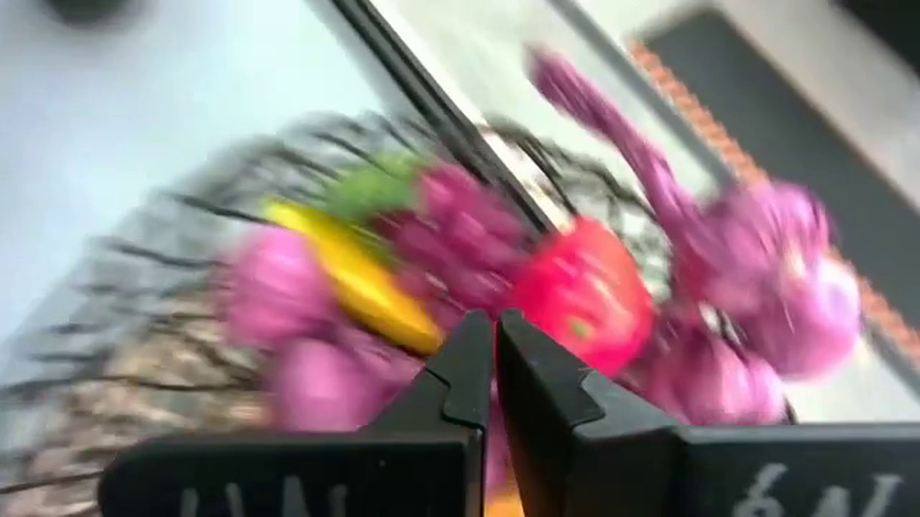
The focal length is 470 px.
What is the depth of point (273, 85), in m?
0.32
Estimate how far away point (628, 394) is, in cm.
6.7
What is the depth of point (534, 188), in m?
0.32
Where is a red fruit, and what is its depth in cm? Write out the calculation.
Position in the image: (584, 293)
Edges: (536, 251), (649, 333)
Size in pixels = sqrt((649 - 536)^2 + (333 - 251)^2) = 140 px
Real size ≈ 4.8 cm
Distance = focal length * real size / size in pixels = 470 * 4.8 / 140 = 16.1 cm
